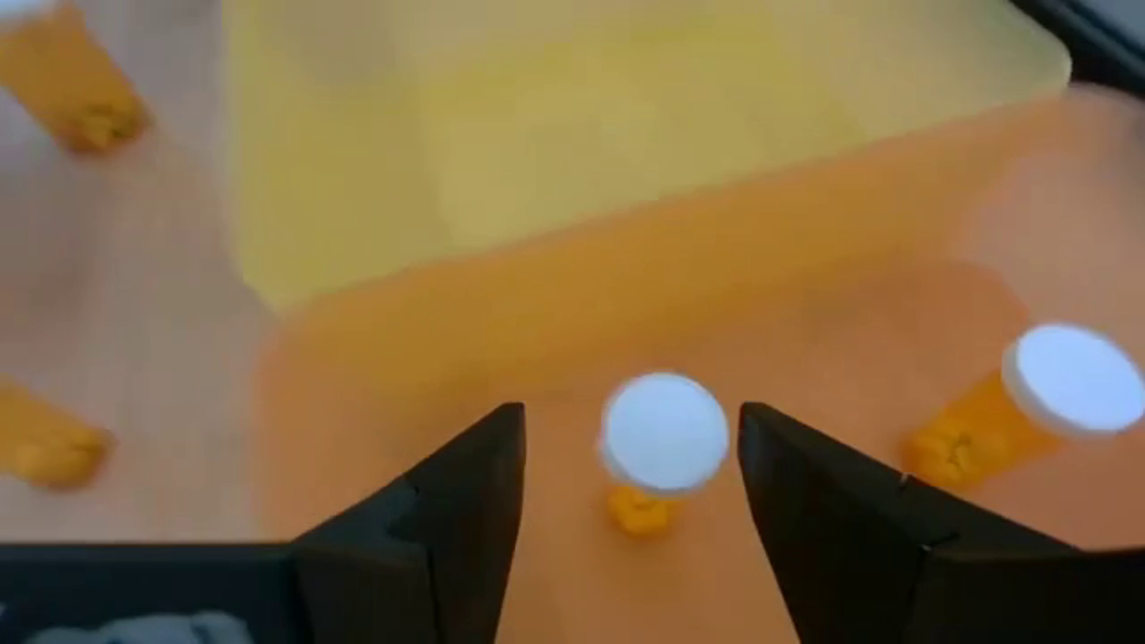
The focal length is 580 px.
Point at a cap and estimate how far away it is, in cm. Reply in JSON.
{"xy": [666, 439], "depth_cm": 12.4}
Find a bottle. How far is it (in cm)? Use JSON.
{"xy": [61, 77], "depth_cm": 23.3}
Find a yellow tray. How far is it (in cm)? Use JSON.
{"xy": [451, 126], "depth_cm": 26.6}
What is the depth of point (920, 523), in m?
0.062
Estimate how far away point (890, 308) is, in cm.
21.1
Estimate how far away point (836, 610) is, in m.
0.074
